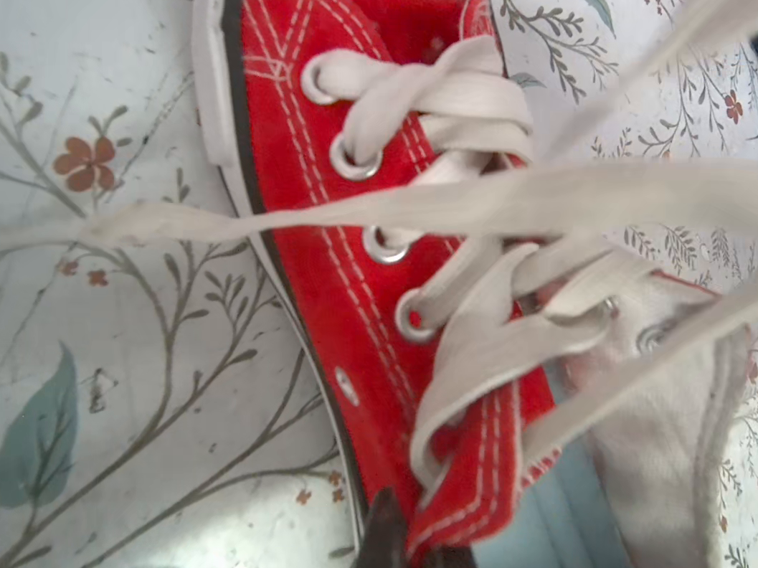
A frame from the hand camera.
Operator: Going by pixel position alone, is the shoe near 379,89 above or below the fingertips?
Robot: above
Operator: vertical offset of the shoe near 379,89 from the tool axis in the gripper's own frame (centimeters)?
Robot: up 6.9 cm
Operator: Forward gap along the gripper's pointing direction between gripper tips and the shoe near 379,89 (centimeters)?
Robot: 3.8 cm
